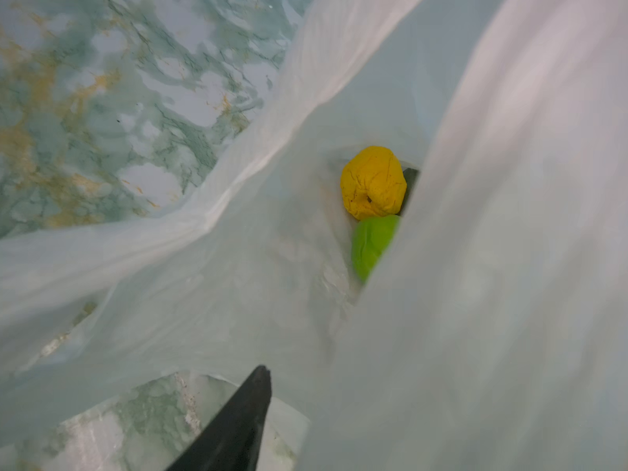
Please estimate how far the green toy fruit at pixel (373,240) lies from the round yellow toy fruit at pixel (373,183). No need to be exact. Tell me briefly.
Estimated: 0.05 m.
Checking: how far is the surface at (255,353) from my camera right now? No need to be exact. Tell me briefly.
Maybe 0.23 m.
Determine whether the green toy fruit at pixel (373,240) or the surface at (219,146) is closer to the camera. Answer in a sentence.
The green toy fruit at pixel (373,240) is closer.
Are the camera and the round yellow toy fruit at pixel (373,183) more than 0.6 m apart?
no
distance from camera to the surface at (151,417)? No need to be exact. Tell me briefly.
Roughly 0.20 m.
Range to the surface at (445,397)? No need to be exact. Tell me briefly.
Close to 0.08 m.
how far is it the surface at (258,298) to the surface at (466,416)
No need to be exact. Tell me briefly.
Looks like 0.20 m.
